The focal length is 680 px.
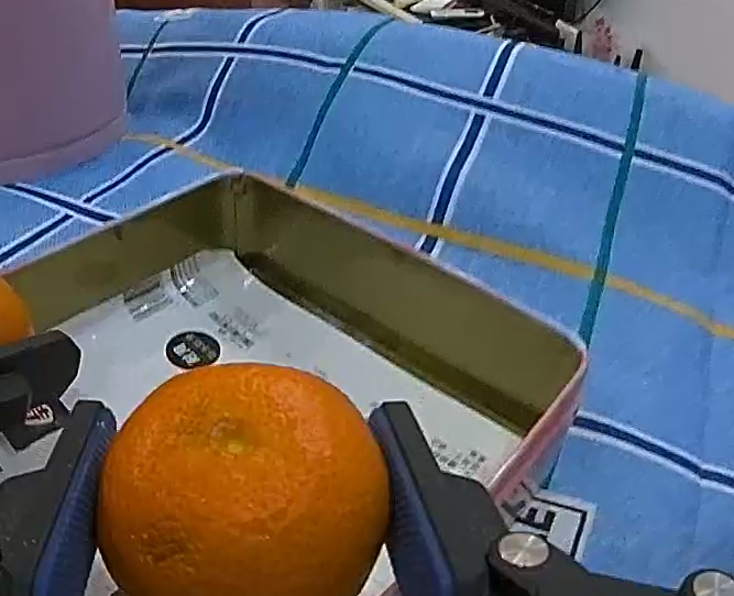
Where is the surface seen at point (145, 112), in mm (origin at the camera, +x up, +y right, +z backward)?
(115, -135, -390)

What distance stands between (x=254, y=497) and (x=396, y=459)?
24 millimetres

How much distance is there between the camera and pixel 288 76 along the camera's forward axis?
1.174 ft

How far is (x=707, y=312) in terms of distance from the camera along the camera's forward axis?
0.874 feet

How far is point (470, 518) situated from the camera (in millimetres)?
87

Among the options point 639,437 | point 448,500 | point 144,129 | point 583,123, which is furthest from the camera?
point 144,129

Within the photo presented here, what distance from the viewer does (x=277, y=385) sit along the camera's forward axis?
0.101 metres

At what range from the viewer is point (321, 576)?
8.7cm

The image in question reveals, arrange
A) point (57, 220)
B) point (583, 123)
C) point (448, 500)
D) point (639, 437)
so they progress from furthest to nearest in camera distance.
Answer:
1. point (583, 123)
2. point (57, 220)
3. point (639, 437)
4. point (448, 500)

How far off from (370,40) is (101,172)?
167mm

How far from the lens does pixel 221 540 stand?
83 mm

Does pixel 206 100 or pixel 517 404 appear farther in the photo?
pixel 206 100

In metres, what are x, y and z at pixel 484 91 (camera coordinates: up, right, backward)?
(0.104, 0.063, -0.335)

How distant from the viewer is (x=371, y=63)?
1.153 feet

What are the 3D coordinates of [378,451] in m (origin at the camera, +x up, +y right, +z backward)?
(-0.024, 0.002, -0.104)

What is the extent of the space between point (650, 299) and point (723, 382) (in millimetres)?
49

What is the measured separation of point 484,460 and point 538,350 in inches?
1.50

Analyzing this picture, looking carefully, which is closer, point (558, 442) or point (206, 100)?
point (558, 442)

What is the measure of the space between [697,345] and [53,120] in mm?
326

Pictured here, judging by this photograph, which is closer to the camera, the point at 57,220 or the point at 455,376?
the point at 455,376

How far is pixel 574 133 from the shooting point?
31.7cm

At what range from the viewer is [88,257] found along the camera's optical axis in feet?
0.690

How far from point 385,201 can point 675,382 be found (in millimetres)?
153
